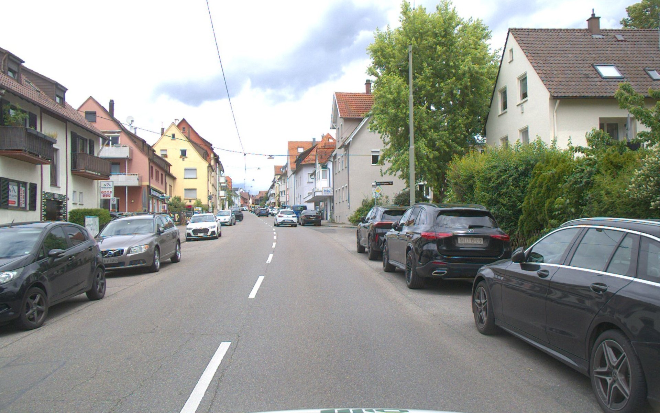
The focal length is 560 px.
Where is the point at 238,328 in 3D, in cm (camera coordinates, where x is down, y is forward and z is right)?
(149, 694, -122)

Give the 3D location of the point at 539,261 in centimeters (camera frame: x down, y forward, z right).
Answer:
(58, 578, 213)

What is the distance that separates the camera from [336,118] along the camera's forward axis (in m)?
57.4

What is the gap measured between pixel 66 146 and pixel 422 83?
20.7 meters

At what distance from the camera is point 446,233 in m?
10.2

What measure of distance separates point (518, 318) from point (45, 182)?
27.1 metres

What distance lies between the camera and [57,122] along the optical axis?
29721mm

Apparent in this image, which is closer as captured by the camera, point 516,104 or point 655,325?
point 655,325

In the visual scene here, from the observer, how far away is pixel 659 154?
9.61m

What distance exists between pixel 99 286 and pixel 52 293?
1758 millimetres

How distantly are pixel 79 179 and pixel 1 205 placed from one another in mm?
8931

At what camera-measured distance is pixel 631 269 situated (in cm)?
428

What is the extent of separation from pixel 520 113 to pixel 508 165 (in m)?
14.4

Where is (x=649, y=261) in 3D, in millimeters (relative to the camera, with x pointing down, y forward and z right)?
(421, 4193, 2371)

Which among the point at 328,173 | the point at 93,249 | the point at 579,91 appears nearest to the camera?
the point at 93,249

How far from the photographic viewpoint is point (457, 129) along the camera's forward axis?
33.5 metres

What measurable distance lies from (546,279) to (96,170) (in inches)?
1265

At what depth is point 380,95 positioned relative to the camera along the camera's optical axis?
3380 centimetres

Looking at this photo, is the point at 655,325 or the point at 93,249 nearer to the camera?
the point at 655,325

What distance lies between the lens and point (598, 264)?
4.74m

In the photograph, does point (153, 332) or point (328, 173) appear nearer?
point (153, 332)

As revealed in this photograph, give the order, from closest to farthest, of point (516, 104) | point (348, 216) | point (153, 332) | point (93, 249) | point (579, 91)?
1. point (153, 332)
2. point (93, 249)
3. point (579, 91)
4. point (516, 104)
5. point (348, 216)

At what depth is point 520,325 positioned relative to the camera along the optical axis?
20.2ft
